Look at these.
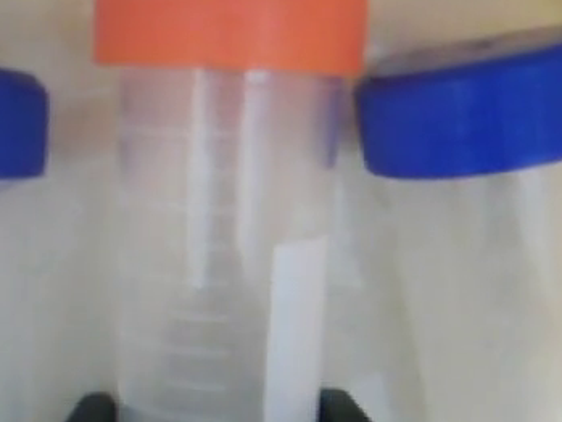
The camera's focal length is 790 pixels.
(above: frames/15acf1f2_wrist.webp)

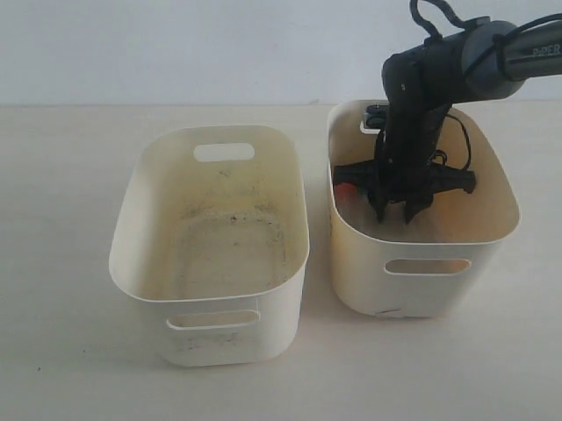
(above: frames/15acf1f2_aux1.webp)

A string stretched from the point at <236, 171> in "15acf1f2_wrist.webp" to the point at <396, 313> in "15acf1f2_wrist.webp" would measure 5 centimeters.
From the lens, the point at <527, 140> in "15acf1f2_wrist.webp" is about 10 centimeters away.
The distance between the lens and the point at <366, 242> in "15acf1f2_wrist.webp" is 12 centimeters.
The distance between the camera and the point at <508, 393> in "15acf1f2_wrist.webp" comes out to 13 centimeters.
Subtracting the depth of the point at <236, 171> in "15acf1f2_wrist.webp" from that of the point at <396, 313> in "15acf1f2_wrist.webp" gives 4 centimeters.
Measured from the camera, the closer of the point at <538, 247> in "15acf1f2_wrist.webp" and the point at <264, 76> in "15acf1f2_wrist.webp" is the point at <264, 76> in "15acf1f2_wrist.webp".
